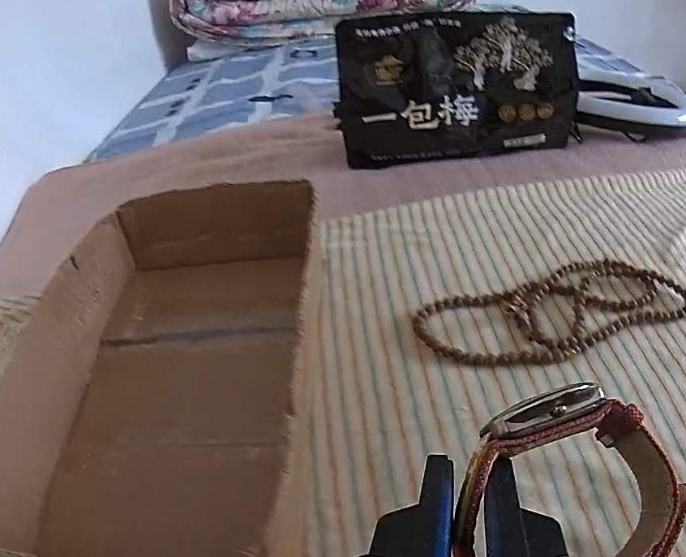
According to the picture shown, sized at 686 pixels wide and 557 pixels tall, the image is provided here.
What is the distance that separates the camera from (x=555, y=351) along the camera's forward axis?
0.263m

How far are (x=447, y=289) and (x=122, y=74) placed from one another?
2.881 ft

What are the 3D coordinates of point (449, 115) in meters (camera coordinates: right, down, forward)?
(0.095, -0.158, 0.457)

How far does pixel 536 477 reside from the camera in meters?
0.210

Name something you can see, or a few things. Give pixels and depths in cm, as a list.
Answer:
- wristwatch [572, 418]: 10.4 cm
- open cardboard box [155, 386]: 28.6 cm

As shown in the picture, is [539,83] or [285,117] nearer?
[539,83]

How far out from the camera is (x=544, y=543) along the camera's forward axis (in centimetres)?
7.4

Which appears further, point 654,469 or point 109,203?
point 109,203

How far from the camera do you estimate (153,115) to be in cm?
83.5

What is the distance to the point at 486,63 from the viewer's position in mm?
435

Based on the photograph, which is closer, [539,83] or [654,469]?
[654,469]

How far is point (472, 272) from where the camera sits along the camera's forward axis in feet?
1.096

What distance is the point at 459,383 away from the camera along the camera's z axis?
26.2cm

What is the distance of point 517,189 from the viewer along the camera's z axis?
0.407 metres

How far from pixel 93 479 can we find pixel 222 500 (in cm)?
8.5

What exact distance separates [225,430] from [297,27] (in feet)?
3.502

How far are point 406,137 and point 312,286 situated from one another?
0.257 meters

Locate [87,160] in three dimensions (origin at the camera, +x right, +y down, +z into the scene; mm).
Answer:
(-419, -196, 719)
